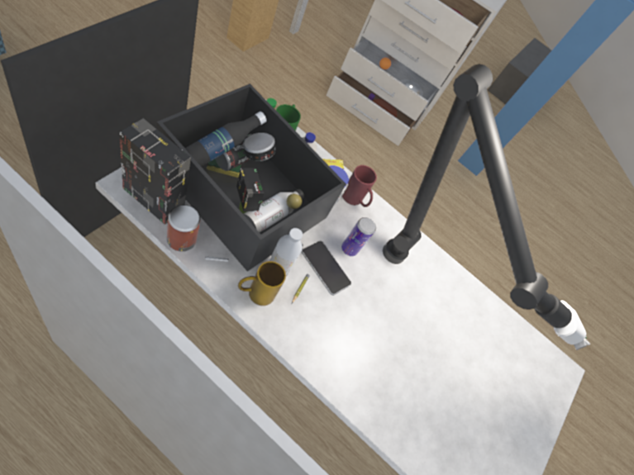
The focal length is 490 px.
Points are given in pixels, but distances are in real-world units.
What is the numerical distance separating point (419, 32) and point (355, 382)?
6.188 feet

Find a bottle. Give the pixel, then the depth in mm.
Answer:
(288, 249), 1156 mm

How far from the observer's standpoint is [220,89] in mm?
2619

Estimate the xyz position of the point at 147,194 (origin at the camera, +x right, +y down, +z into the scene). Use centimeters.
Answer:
(-41.8, -10.6, 120.7)

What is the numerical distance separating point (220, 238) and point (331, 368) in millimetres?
436

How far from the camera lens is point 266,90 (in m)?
2.720

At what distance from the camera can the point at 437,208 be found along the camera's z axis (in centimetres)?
266.1

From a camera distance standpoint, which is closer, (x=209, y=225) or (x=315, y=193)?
(x=209, y=225)

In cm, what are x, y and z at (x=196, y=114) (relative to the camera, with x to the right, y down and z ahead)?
(-31.6, -32.2, 127.8)

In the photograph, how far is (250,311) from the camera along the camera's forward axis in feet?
3.977

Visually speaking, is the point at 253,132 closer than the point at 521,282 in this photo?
No

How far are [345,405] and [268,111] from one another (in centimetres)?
79.6

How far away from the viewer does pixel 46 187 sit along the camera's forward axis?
1577mm

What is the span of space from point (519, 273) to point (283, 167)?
2.383ft

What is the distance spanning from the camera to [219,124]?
4.585ft

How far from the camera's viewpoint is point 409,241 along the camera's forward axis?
132.0 centimetres

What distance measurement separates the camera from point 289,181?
144.7 centimetres

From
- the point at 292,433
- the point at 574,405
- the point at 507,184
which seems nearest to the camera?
the point at 507,184

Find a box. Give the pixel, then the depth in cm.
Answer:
(250,189), 118.1 cm
